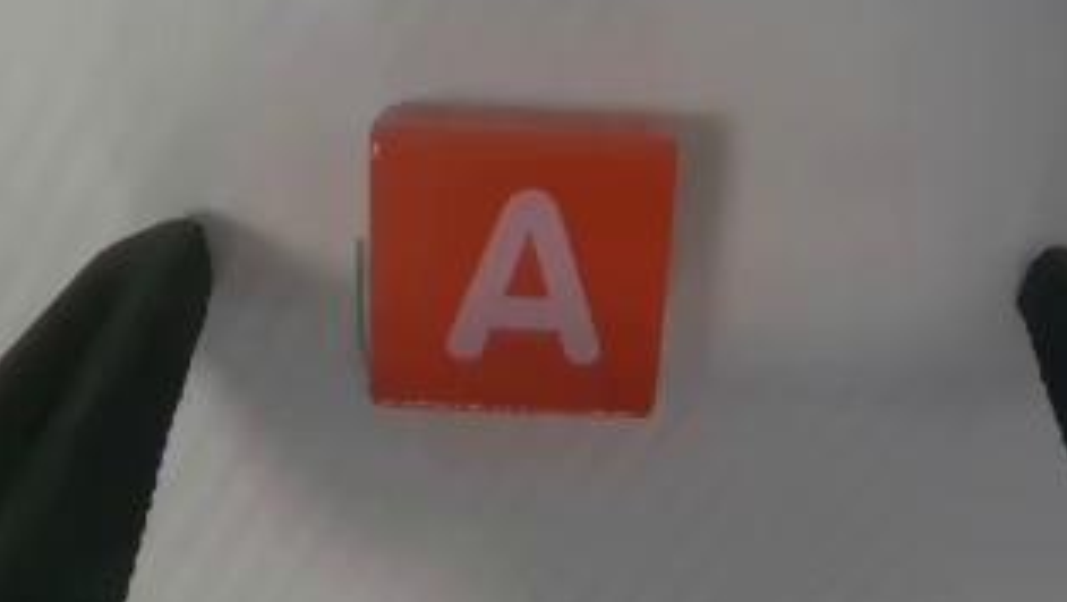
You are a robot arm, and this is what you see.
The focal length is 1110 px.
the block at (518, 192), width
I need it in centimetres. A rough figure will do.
Roughly 3 cm

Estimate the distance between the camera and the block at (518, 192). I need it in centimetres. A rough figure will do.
Roughly 11 cm

